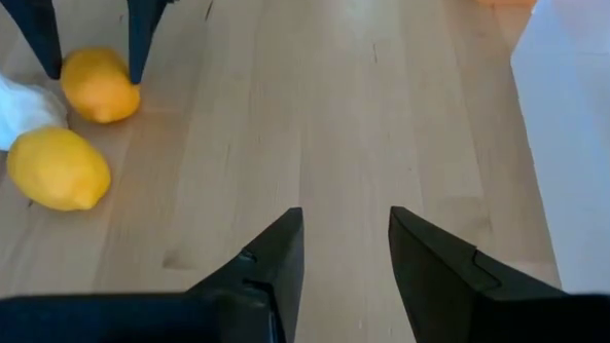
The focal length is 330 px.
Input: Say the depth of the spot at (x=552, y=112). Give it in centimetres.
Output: 27.5 cm
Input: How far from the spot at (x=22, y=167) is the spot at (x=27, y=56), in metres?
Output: 0.164 m
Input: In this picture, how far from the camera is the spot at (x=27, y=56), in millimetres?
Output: 320 mm
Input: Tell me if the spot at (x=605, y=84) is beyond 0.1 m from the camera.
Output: Yes
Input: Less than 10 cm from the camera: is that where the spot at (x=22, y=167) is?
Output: No
